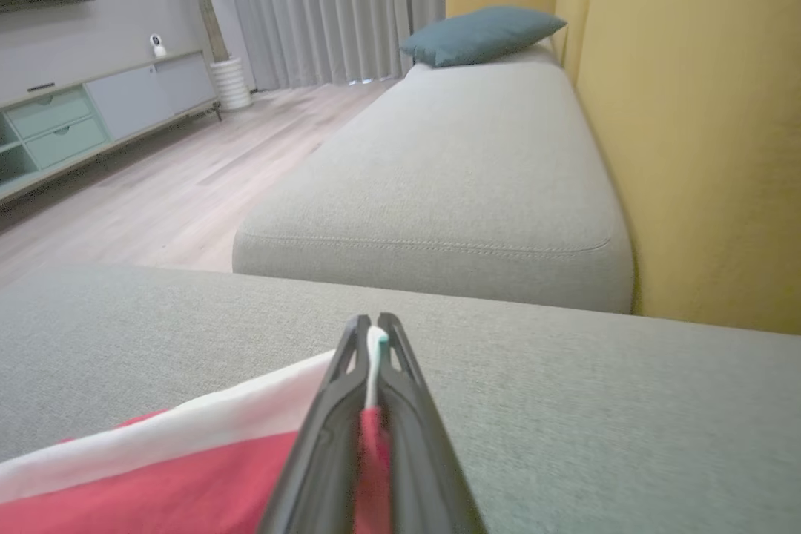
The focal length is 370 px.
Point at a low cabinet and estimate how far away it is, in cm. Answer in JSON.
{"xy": [42, 127], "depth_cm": 175.0}
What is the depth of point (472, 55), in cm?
124.1
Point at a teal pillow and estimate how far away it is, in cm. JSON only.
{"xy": [480, 33], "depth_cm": 124.7}
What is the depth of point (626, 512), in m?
0.160
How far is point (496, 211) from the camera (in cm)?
44.9
